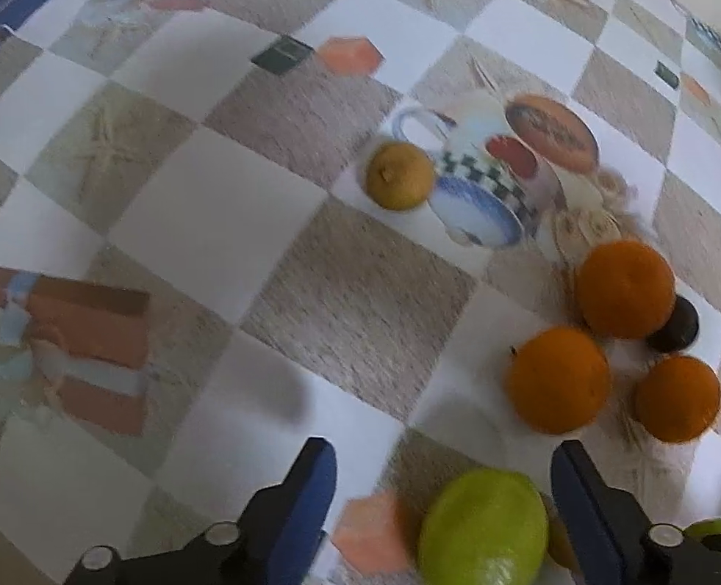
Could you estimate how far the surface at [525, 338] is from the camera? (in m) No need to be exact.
0.16

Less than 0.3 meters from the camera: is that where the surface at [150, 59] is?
yes

